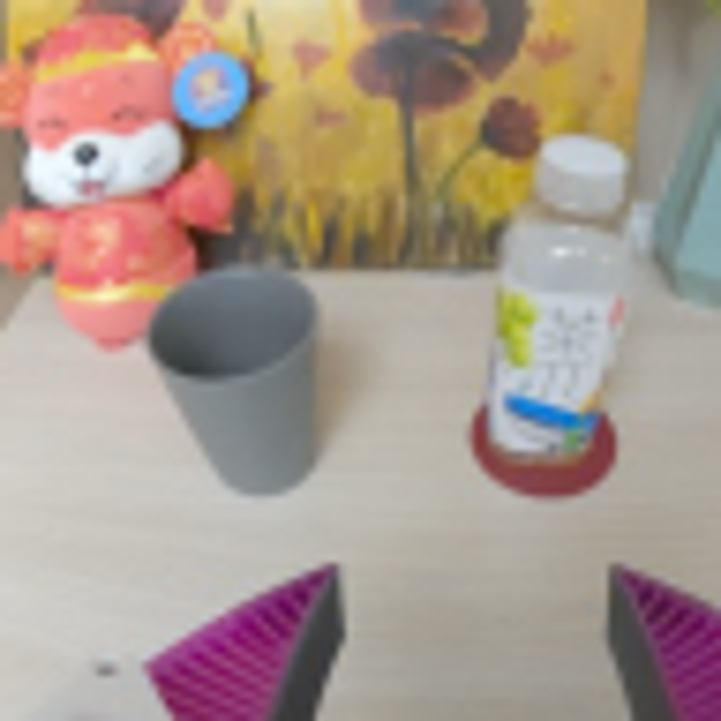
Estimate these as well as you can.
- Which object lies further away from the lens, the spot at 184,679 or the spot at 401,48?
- The spot at 401,48.
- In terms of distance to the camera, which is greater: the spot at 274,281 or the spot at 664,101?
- The spot at 664,101.
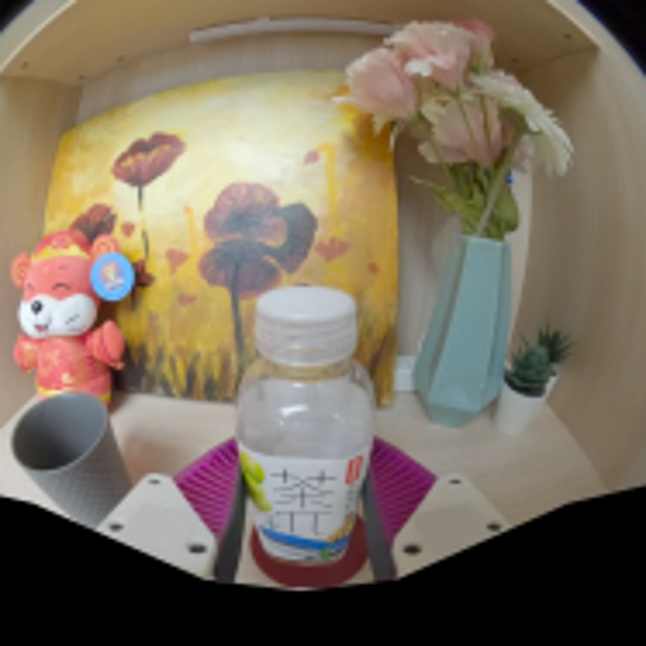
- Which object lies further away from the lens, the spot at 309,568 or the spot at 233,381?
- The spot at 233,381.
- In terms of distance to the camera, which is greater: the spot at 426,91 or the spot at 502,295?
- The spot at 502,295.
